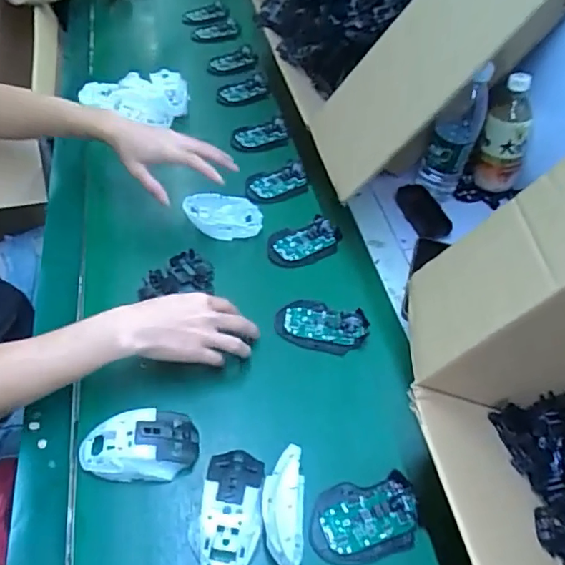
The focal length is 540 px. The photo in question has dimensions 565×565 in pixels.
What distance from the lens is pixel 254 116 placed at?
1006 mm

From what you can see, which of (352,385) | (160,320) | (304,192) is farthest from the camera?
(304,192)

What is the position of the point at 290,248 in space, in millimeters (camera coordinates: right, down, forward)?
(12, -48, 774)

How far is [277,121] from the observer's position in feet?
3.188

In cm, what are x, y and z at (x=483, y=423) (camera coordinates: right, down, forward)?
(20.4, 14.3, 55.0)

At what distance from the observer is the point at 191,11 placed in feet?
4.233

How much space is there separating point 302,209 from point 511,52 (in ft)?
1.181

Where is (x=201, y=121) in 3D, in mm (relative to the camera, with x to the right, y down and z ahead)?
(-153, -304, 1022)

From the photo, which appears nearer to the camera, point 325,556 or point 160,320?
point 325,556

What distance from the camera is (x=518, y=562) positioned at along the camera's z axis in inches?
18.44

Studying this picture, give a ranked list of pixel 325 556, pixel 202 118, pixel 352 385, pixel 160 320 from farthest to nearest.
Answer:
pixel 202 118 > pixel 352 385 > pixel 160 320 > pixel 325 556

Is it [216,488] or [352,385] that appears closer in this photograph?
[216,488]

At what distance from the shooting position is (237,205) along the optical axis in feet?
2.659

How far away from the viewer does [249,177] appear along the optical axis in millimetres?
874

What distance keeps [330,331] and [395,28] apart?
395 mm

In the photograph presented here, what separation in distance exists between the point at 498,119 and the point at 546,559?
2.085 ft

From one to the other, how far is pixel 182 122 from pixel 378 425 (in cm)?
66.8

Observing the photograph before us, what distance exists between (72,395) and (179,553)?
0.204 m

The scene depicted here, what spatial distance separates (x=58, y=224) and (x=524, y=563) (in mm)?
800

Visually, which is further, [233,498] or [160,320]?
[160,320]

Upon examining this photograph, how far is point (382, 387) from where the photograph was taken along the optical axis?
0.628 m

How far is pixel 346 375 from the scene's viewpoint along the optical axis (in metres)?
0.647

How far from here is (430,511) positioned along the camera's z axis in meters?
0.539
